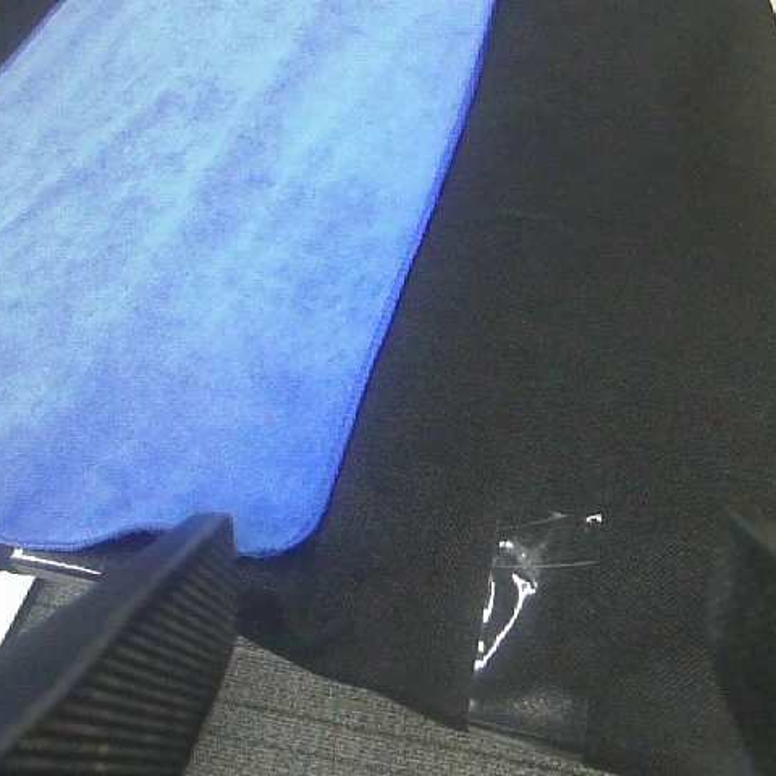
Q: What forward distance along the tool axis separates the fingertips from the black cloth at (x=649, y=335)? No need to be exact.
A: 11 inches
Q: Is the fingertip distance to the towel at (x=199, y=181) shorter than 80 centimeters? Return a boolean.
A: true
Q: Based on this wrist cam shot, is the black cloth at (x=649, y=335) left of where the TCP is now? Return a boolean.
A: false
